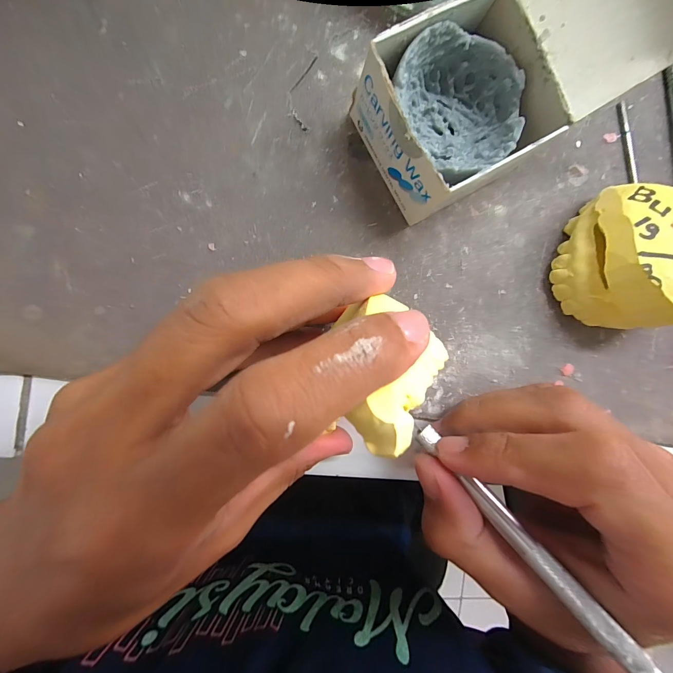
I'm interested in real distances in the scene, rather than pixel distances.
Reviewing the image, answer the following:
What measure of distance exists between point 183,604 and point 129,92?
11.39 inches

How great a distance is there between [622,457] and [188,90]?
187mm

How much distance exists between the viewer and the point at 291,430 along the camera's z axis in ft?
0.180

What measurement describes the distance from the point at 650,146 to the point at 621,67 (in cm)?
7.8

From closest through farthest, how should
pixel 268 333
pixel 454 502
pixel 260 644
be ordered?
pixel 268 333, pixel 454 502, pixel 260 644

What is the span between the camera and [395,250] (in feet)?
0.459

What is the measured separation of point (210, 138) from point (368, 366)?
0.400ft

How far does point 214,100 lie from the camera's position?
12.7 cm

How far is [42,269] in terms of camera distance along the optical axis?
0.118 meters

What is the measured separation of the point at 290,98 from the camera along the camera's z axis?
0.130 metres

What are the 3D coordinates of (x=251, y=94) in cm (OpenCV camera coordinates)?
(-3.4, -9.9, 12.9)

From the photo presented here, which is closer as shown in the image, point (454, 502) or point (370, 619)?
point (454, 502)

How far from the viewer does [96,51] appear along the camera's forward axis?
0.119m

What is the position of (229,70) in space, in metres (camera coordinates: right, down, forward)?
(-0.043, -0.107, 0.127)

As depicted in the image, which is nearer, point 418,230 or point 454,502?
point 454,502

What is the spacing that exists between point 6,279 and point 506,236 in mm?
205

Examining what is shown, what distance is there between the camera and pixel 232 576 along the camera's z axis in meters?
0.236

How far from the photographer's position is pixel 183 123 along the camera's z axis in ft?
0.411

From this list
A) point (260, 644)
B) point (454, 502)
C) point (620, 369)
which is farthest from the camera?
point (260, 644)

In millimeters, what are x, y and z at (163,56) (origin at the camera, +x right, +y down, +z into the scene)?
(-68, -110, 124)

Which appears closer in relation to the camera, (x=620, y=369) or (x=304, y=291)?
(x=304, y=291)

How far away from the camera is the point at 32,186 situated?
0.118 m

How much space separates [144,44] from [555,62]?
150mm
